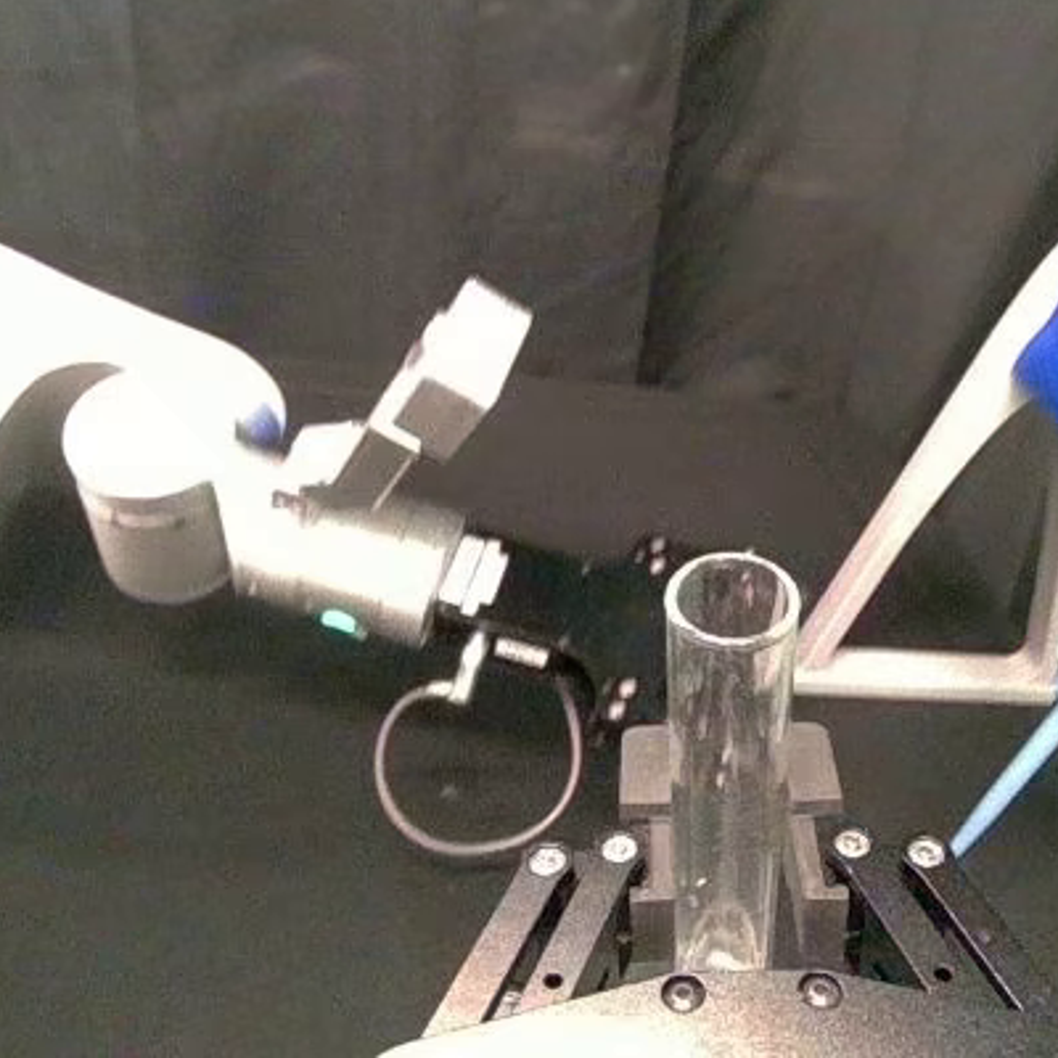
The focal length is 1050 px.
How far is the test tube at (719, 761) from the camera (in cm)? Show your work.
True span ≈ 1.7 cm
Edges: (673, 761), (784, 761)
Span in the image = 784 − 673 = 111 px
Distance = focal length × true span / span in the image = 1050 × 1.7 / 111 = 16.1 cm
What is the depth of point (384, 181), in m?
0.76
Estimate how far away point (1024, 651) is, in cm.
61.4
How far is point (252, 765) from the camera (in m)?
0.46
